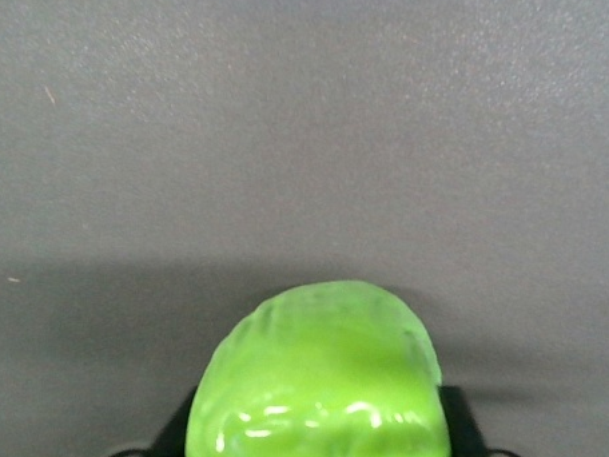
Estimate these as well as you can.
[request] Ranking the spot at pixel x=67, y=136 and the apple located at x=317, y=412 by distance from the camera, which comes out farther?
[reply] spot at pixel x=67, y=136
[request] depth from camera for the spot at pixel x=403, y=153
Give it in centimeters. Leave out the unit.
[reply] 17.0
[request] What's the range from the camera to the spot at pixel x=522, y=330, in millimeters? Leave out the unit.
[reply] 170
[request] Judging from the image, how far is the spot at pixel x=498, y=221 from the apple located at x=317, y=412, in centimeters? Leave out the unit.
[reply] 9.5
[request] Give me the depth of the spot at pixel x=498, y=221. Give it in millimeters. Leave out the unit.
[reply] 168
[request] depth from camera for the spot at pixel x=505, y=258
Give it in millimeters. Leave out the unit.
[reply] 169
